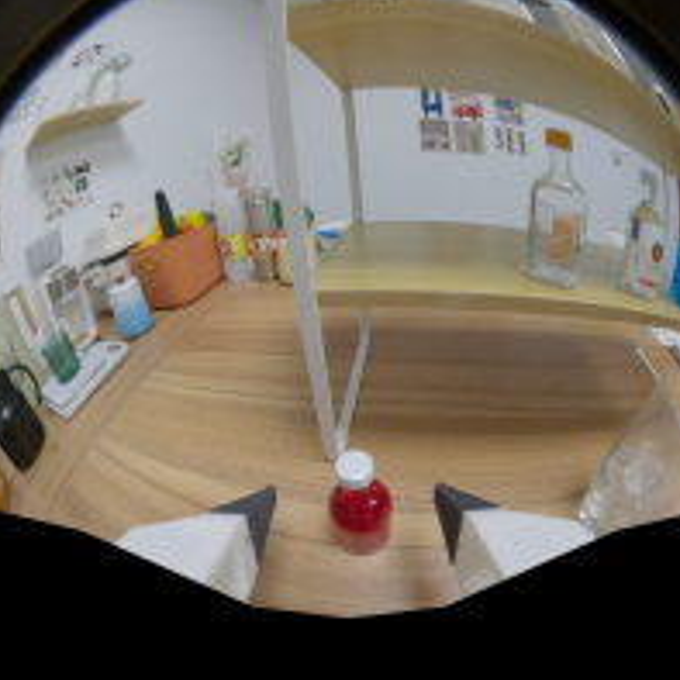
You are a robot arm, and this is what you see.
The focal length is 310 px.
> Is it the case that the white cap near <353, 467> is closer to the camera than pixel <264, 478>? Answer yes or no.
Yes.
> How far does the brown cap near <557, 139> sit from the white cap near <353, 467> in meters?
Roughly 0.213 metres in a straight line.
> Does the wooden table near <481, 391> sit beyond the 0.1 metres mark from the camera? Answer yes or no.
Yes.
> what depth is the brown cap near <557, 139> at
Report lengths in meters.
The depth is 0.105 metres.
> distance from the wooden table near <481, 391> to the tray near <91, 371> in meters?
Roughly 0.569 metres.
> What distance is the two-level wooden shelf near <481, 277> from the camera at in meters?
Roughly 0.159 metres.
